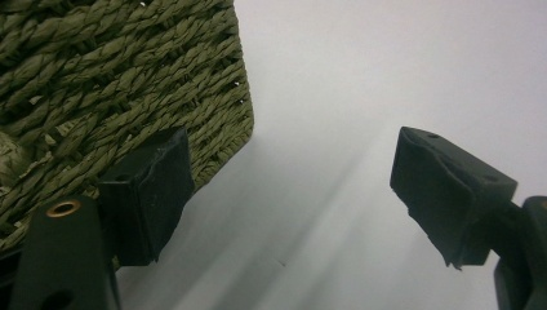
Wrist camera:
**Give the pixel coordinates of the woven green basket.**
(116,83)

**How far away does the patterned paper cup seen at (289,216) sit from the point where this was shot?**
Not in this picture.

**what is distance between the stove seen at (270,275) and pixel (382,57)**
Can't see any stove.

